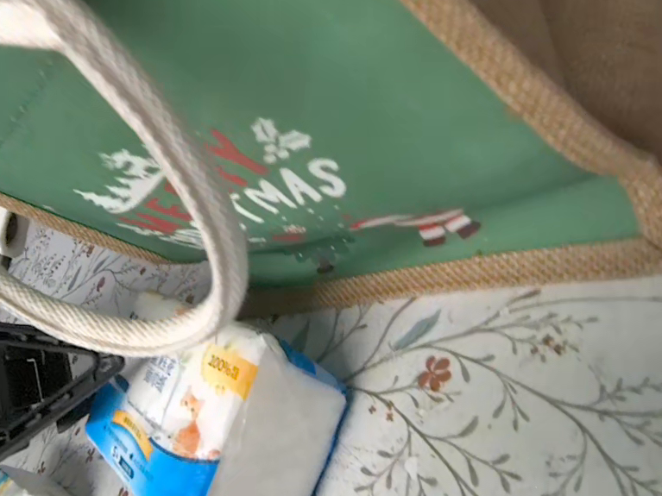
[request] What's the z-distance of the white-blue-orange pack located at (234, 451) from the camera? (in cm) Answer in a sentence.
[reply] The white-blue-orange pack located at (234, 451) is at a depth of 24.5 cm.
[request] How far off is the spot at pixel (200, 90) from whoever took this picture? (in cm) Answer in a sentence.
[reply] The distance from the camera to the spot at pixel (200, 90) is 16.9 cm.
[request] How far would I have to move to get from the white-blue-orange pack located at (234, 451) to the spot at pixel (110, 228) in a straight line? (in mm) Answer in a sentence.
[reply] The 3D distance between the white-blue-orange pack located at (234, 451) and the spot at pixel (110, 228) comes to 111 mm.
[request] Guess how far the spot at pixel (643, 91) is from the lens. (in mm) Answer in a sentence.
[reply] In camera coordinates, the spot at pixel (643, 91) has a depth of 237 mm.
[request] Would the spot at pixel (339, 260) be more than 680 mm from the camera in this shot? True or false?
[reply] False.
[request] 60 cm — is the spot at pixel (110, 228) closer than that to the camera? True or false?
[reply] True.
